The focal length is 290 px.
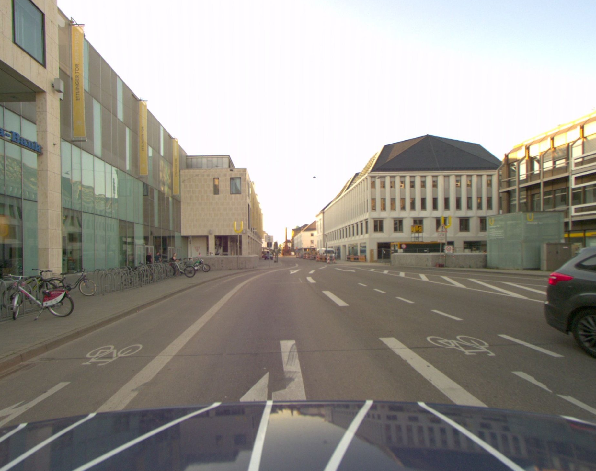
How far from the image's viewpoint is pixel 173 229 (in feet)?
138

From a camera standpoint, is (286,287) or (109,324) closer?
(109,324)

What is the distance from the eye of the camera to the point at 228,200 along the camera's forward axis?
43140mm

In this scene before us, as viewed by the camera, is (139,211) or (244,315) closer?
(244,315)

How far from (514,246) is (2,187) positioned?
31872 millimetres

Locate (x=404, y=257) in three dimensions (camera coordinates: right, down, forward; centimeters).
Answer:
(1035, 227, 3043)

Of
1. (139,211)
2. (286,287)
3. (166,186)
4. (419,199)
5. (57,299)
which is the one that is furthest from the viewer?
(419,199)

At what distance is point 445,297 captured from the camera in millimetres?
9581

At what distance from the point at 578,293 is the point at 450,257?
2293 cm

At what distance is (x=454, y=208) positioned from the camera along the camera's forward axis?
46.0m

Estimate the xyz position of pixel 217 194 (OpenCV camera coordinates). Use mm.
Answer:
(-12248, -5931, 42999)

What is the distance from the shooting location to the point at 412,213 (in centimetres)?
4555

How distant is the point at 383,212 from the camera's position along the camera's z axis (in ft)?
148

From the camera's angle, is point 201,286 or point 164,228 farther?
point 164,228

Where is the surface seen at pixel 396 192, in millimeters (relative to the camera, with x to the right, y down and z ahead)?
(14185, -6217, 45609)

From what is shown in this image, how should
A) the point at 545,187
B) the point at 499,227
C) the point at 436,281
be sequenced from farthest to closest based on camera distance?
the point at 545,187 > the point at 499,227 > the point at 436,281

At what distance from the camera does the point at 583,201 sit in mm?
28545

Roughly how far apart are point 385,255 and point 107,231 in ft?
106

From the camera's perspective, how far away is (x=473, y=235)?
46.1 m

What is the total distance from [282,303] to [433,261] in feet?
65.1

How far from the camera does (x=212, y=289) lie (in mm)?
12799

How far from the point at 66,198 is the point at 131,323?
16.8 metres

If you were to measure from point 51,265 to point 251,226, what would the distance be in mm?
35944
